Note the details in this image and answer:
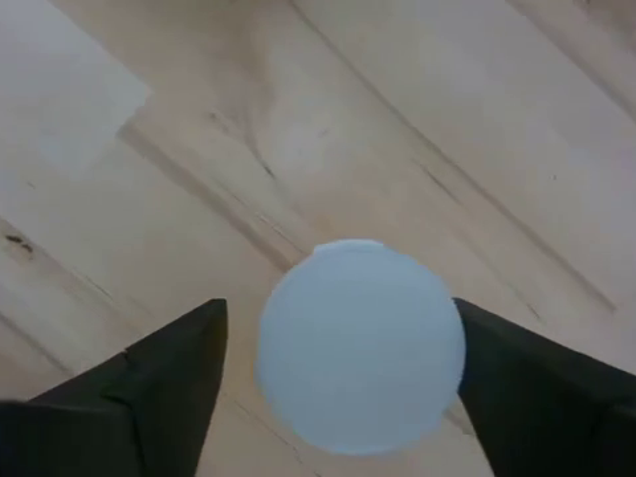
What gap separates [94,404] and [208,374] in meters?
0.035

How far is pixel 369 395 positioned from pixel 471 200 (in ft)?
0.343

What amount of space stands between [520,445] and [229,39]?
15.4 centimetres

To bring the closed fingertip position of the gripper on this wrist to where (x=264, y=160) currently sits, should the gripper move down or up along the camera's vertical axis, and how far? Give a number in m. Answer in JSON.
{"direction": "up", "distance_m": 0.048}

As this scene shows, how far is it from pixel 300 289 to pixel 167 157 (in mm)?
93

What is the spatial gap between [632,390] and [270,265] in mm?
116

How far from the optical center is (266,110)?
16.1 cm

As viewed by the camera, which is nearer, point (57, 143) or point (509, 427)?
point (509, 427)

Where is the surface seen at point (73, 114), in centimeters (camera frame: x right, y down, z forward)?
(-9.0, -4.5, 15.2)

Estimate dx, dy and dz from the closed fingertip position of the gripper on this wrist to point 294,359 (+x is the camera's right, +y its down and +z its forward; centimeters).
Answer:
(-0.9, 0.6, -2.0)

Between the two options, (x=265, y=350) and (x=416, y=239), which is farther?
(x=416, y=239)

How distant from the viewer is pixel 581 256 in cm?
17.6

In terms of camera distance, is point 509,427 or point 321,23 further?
point 321,23

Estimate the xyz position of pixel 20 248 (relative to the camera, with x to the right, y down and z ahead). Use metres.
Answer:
(-0.108, 0.004, 0.149)

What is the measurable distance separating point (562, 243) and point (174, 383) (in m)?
0.161

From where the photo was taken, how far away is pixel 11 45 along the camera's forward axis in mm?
150

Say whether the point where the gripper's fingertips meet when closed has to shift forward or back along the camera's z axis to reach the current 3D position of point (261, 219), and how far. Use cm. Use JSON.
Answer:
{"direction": "forward", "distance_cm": 5.1}

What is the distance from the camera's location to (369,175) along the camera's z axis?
165 mm

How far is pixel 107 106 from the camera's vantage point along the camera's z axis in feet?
0.504

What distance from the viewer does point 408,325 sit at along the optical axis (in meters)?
0.092

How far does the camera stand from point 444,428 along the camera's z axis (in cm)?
16.8

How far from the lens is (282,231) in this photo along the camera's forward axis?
0.161m

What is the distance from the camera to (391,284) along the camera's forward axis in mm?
92

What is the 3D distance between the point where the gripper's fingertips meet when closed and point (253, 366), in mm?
64

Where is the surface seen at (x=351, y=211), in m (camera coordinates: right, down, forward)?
(0.012, -0.010, 0.164)
